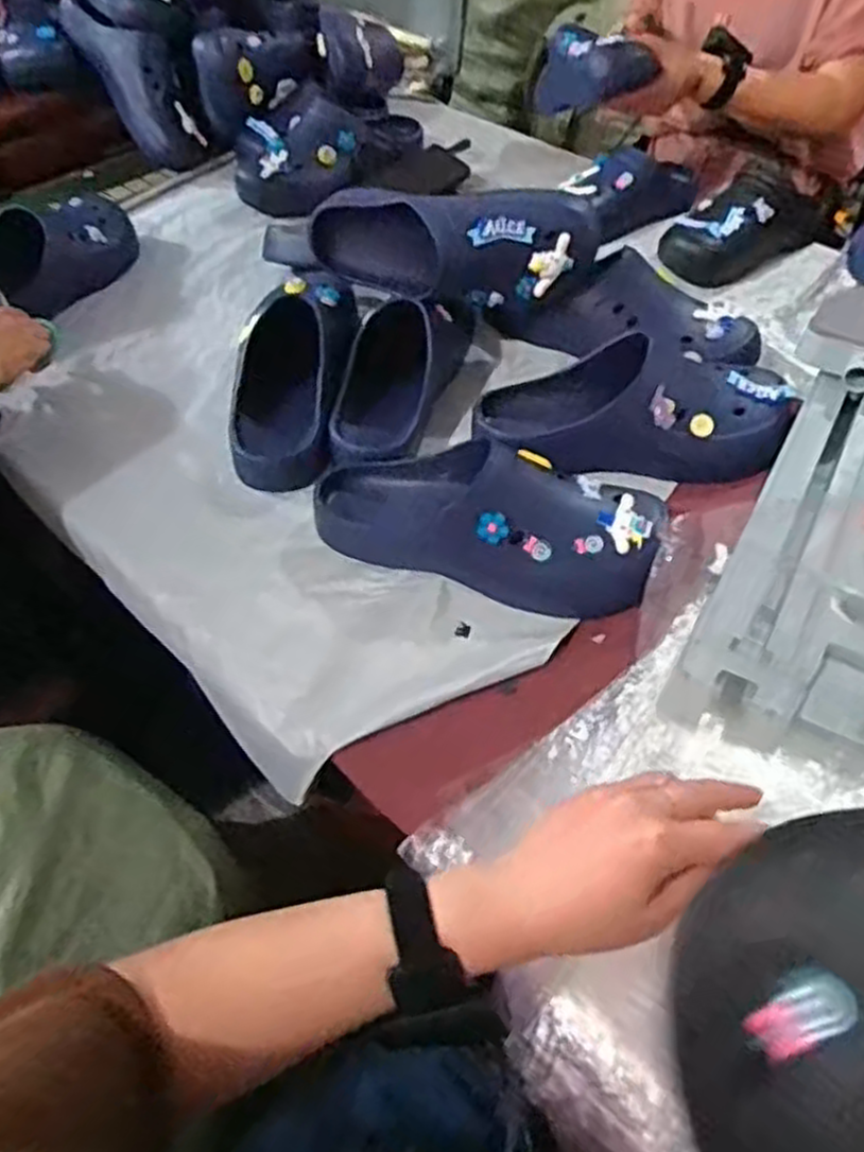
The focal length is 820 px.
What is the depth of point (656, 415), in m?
0.731
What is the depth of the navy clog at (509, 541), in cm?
67.9
